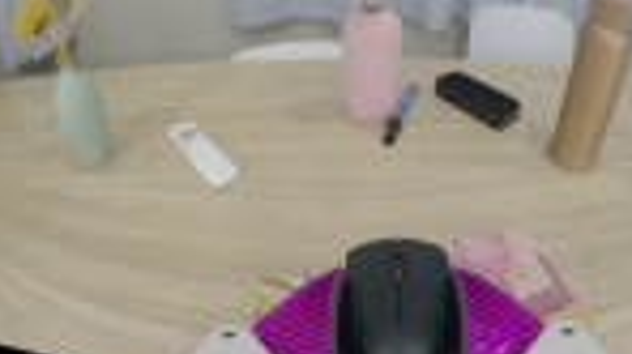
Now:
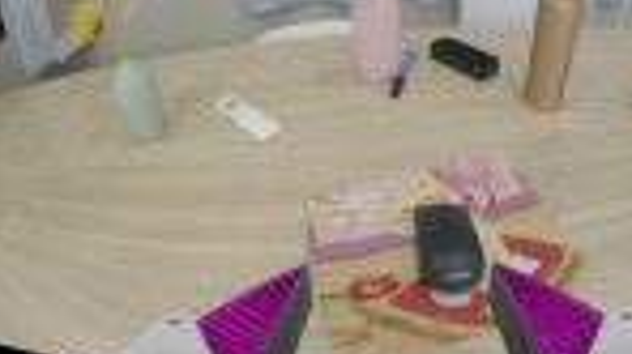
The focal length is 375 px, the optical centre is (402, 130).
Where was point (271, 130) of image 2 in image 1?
[227, 174]
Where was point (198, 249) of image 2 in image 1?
[122, 324]
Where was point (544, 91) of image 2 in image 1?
[575, 146]
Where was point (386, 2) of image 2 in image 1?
[386, 20]
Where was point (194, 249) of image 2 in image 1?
[117, 323]
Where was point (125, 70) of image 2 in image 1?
[66, 81]
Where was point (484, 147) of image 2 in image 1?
[501, 220]
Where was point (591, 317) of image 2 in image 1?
on the gripper
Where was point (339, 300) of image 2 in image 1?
out of view
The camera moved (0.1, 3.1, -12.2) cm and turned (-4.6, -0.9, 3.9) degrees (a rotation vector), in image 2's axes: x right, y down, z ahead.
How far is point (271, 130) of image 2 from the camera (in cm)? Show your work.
Match in image 1: (227, 174)
Lens distortion: too large to triangulate
Depth ≈ 49.3 cm
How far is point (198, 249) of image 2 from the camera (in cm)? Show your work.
Match in image 1: (122, 324)
Lens distortion: too large to triangulate
Depth ≈ 34.6 cm
